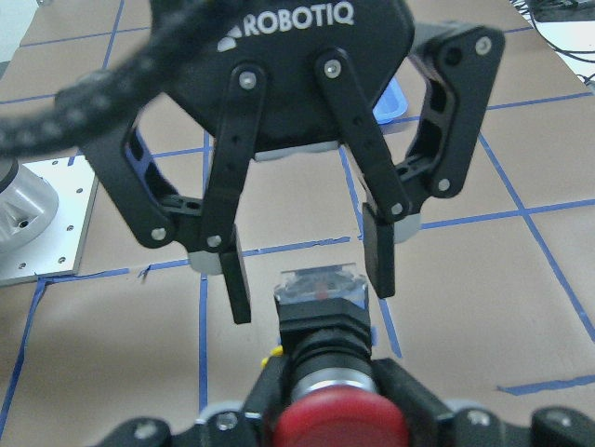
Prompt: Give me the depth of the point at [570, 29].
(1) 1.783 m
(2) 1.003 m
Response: 2

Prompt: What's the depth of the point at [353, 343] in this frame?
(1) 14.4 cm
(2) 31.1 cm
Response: 1

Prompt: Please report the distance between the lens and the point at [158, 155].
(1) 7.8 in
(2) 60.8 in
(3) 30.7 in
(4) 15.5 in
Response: 3

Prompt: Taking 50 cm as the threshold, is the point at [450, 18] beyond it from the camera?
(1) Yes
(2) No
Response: 1

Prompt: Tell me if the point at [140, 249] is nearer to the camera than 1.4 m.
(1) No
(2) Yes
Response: 2

